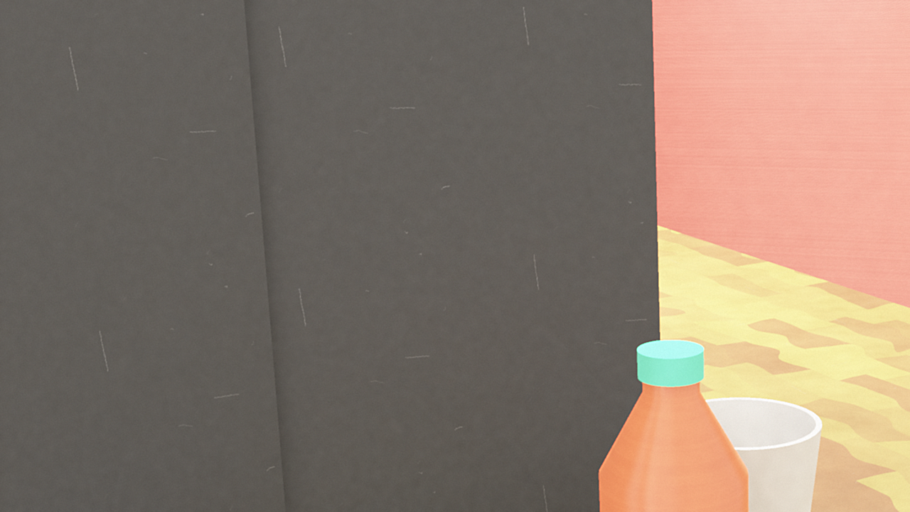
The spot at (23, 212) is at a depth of 67.5 centimeters.
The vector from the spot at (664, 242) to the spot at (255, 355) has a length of 111.5 centimeters.
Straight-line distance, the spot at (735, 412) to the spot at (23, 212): 42.9 centimeters.
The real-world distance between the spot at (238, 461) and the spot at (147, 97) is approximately 18.7 centimeters.
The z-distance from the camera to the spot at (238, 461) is 75.8 centimeters.
